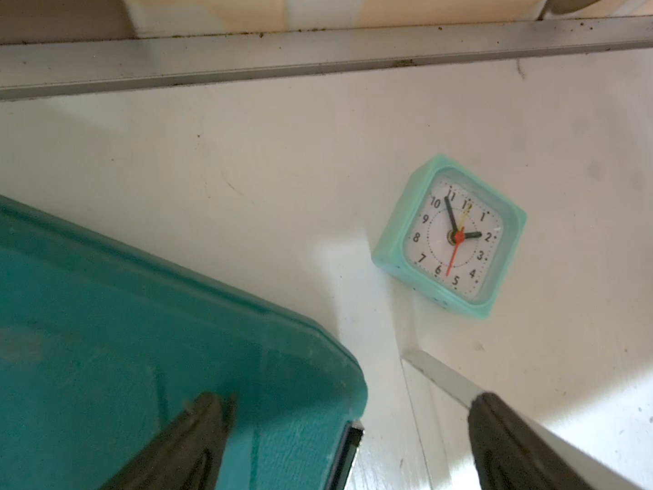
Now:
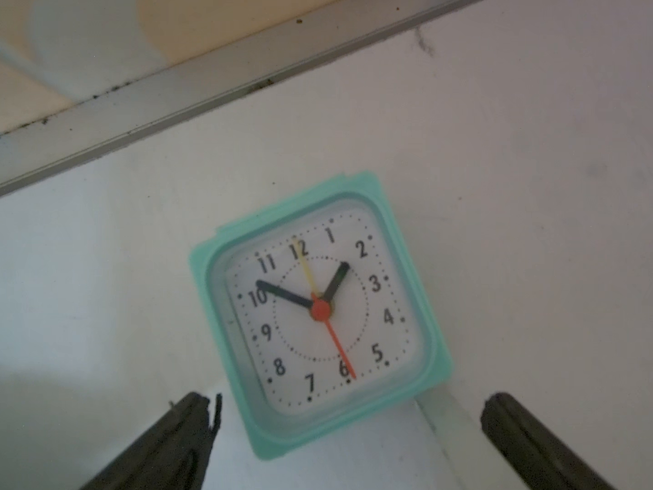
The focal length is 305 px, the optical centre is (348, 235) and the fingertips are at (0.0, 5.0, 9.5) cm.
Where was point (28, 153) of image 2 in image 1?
[246, 54]
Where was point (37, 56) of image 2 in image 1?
out of view
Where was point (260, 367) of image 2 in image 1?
[413, 228]
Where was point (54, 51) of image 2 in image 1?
out of view
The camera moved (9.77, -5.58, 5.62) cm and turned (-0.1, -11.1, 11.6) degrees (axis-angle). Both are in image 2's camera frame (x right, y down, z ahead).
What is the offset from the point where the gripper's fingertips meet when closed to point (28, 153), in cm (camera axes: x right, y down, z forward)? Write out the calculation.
In image 1: (246, 54)
Lens distortion: small
Corrected for the turn = (246, 54) rotated by (0.1, 11.1, -11.6) degrees = (276, 80)
Parallax in x = 276 - 28 = 248 px
Pixels from centre = 276 - 348 = -72 px
Depth = (focal length * move right - pixels from centre * move ahead) / parallax = (305 * 9.77 - (-72) * 5.62) / 248 = (2979.85 - (-404.64)) / 248 = 3384.49 / 248 = 13.6 cm
Right of the camera: about -14.3 cm
Down from the camera: about -3.5 cm
Offset = (right, down, depth) - fingertips = (-14.3, -3.5, 13.6) - (0.0, 5.0, 9.5) = (-14.3, -8.5, 4.1) cm
Would the fingertips close on that exact spot? no
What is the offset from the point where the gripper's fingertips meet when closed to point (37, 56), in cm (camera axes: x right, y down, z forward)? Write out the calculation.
In image 1: out of view, so can't triangulate
Estimated depth: about 11.3 cm
Right of the camera: about -11.5 cm
Down from the camera: about -6.2 cm
Offset = (right, down, depth) - fingertips = (-11.5, -6.2, 11.3) - (0.0, 5.0, 9.5) = (-11.5, -11.2, 1.8) cm
Would the fingertips close on that exact spot? no
